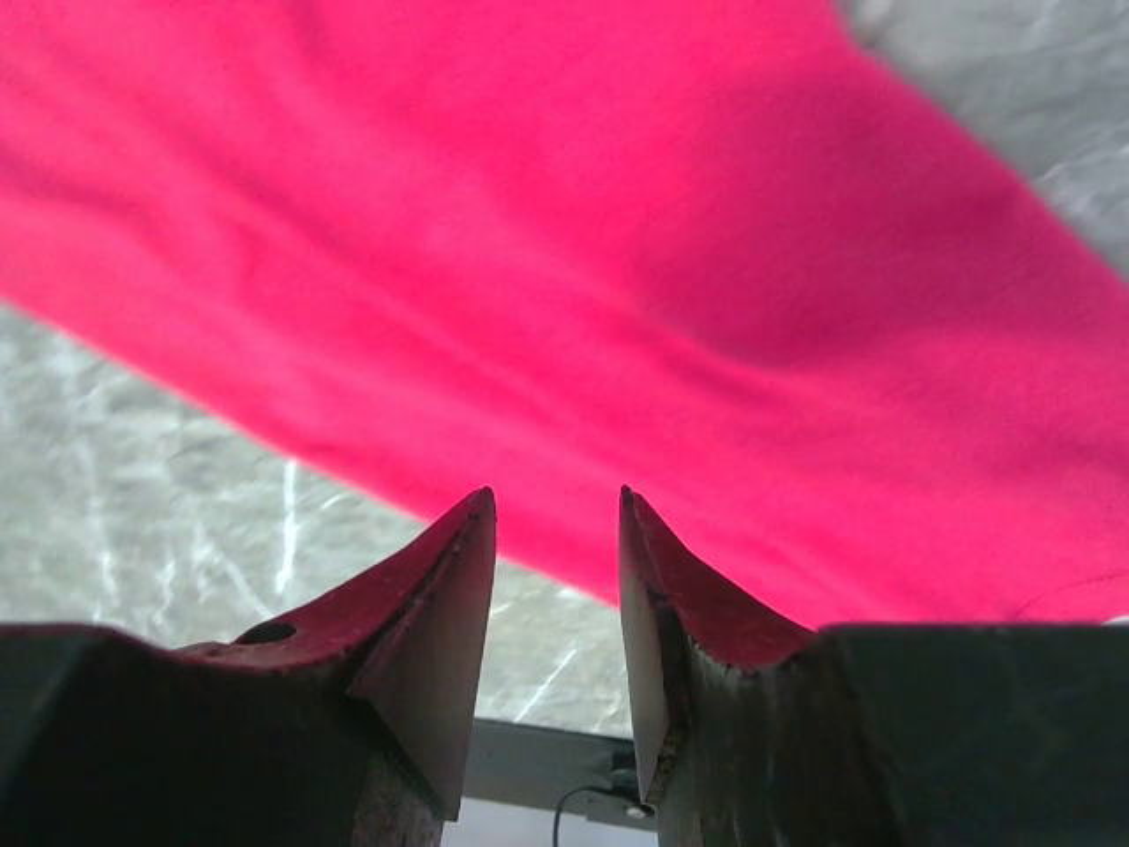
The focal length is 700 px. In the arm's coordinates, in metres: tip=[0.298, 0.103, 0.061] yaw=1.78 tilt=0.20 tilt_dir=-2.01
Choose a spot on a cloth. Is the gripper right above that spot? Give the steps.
Cloth: at (581, 265)
Spot straight below the gripper: (589, 366)
Offset right in the image ≈ -0.002 m
Offset up in the image ≈ 0.029 m
Image right, in the arm's axes = (cos(yaw), sin(yaw)) = (cos(1.78), sin(1.78)) = (-0.208, 0.978)
Image up, in the arm's axes = (-sin(yaw), cos(yaw)) = (-0.978, -0.208)
Move = offset right · image right + offset up · image up = -0.002 · (-0.208, 0.978) + 0.029 · (-0.978, -0.208) = (-0.028, -0.008) m
Target = tip + move = (0.298, 0.103) + (-0.028, -0.008) = (0.270, 0.095) m
Length of the move = √((-0.028)² + (-0.008)²) = 0.029 m
Lined up (within 0.02 m)? 0.029 ≥ 0.02, so no
